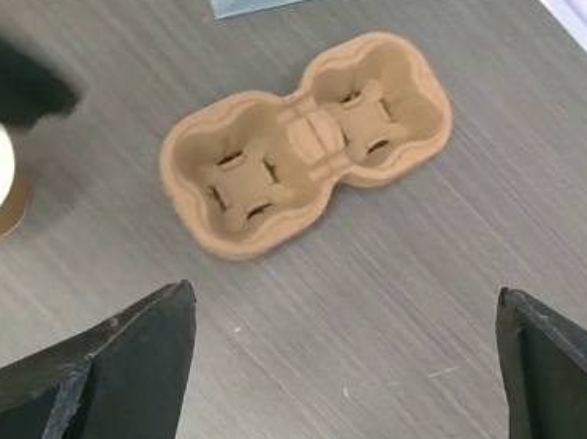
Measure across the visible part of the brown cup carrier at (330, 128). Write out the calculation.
Physical size ≈ 21.5 cm
Edges: (178, 209), (434, 74)
Size in pixels = √((434 - 178)² + (209 - 74)²) = 289 px
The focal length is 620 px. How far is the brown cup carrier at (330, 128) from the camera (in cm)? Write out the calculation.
Distance = focal length · physical size / size in pixels = 620 · 21.5 / 289 = 46.1 cm
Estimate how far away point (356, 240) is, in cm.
50.1
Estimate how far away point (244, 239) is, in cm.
42.0
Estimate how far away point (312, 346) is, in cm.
47.7
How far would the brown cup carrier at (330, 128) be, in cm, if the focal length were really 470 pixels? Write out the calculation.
Distance = focal length · physical size / size in pixels = 470 · 21.5 / 289 = 35.0 cm
